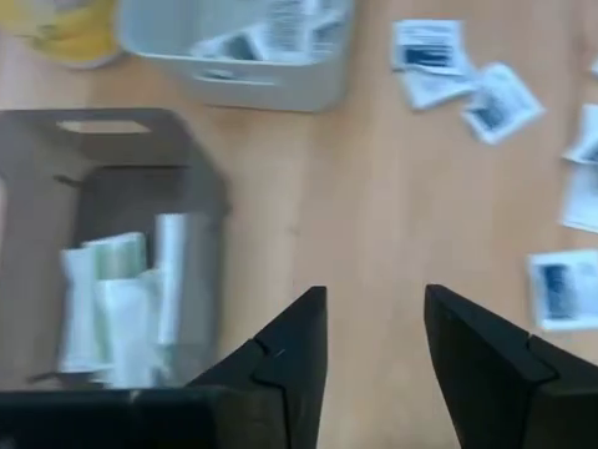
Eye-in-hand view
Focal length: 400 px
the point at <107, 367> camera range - 28.5 cm
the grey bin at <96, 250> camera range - 30.6 cm
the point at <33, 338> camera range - 29.2 cm
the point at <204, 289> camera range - 27.3 cm
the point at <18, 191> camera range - 28.1 cm
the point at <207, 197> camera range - 27.4 cm
